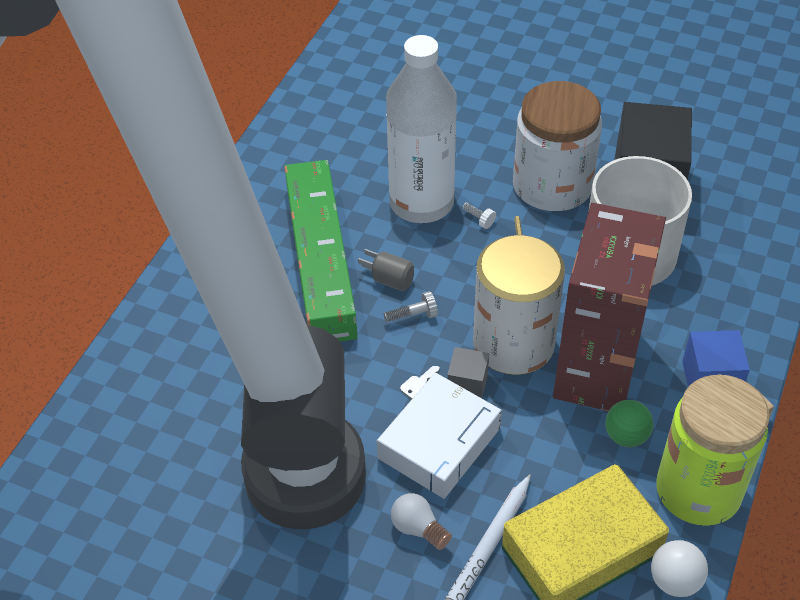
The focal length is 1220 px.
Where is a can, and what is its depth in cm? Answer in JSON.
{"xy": [517, 303], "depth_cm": 100.9}
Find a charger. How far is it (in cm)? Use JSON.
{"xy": [389, 269], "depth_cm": 113.5}
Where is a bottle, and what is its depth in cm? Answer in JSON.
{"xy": [421, 135], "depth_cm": 111.9}
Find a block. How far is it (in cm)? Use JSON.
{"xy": [469, 370], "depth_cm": 105.6}
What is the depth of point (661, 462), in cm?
99.0
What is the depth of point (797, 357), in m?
1.89
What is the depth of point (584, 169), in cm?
117.5
